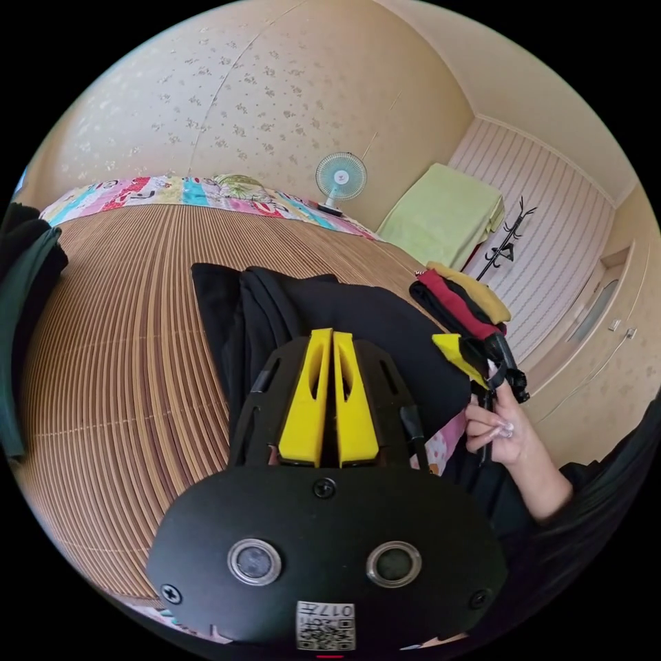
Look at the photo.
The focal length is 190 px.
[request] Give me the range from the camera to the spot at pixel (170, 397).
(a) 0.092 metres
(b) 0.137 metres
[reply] b
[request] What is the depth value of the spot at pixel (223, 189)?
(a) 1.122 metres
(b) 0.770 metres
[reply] b
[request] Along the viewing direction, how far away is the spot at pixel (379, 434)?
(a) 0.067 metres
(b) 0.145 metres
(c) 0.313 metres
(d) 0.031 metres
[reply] a
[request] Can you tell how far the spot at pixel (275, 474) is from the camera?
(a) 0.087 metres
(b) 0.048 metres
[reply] b
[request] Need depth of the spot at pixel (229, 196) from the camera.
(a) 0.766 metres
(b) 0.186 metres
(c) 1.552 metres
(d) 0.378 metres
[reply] a
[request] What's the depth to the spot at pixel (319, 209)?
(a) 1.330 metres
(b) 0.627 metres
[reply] a
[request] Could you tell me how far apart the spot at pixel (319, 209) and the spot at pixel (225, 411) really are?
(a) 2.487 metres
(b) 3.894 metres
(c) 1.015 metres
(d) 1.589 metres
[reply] d
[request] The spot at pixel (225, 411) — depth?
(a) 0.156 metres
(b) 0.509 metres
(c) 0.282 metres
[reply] a
